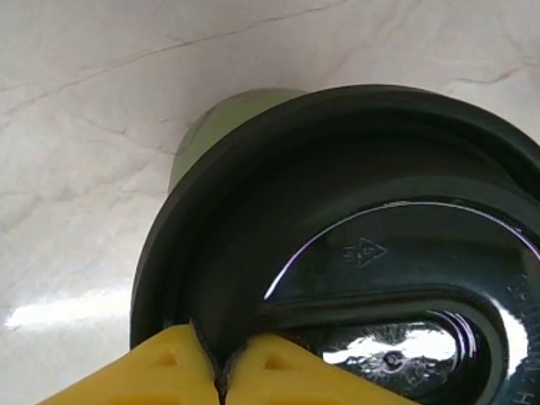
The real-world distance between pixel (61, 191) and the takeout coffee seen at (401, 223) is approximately 14.9 centimetres.
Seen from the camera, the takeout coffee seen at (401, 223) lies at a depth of 8.9 centimetres.
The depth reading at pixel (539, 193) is 10.4 centimetres.
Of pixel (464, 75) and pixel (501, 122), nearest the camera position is pixel (501, 122).
